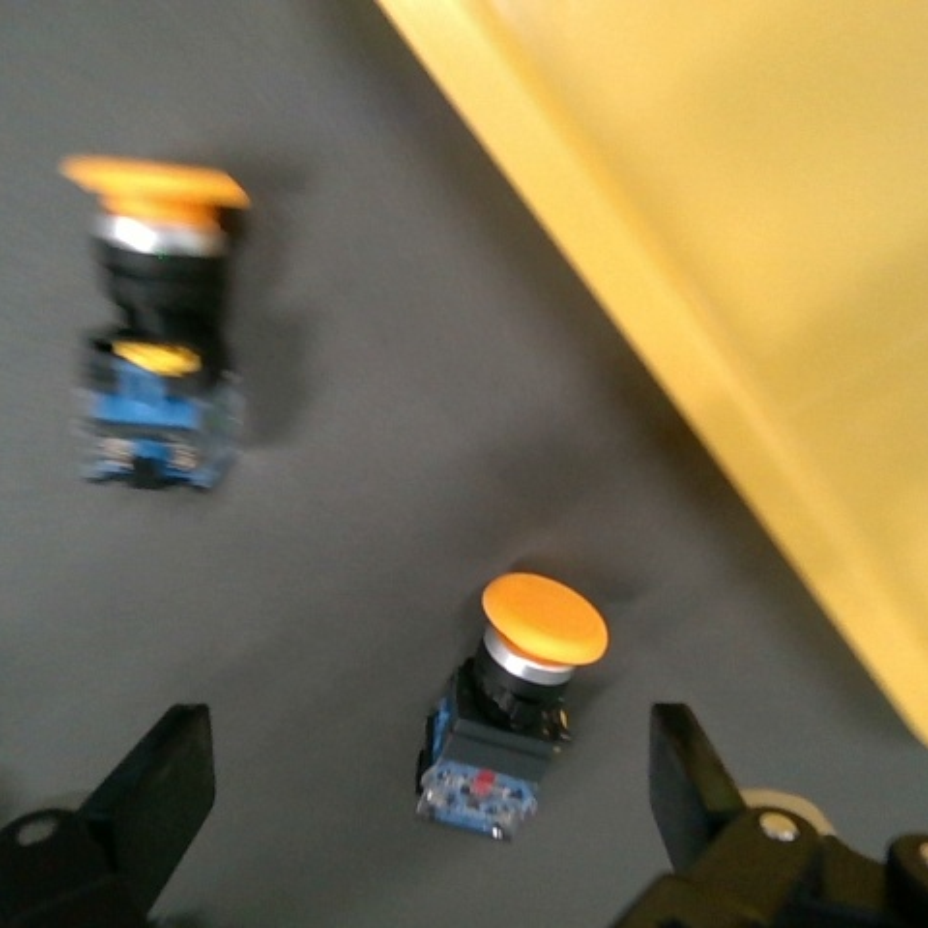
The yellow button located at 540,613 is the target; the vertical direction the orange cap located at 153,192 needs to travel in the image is down.
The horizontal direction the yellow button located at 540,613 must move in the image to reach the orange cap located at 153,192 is left.
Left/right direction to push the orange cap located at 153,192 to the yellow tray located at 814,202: right.
